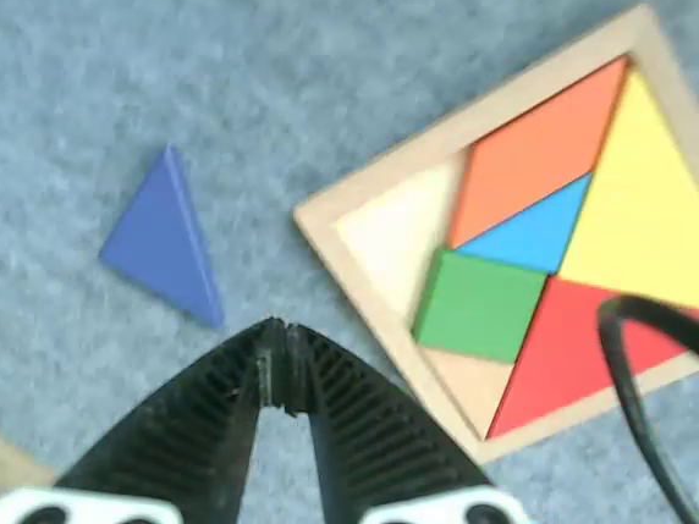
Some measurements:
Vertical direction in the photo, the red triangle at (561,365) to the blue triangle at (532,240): up.
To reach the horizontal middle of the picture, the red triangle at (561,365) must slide left.
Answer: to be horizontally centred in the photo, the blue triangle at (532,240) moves left.
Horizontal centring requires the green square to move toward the left.
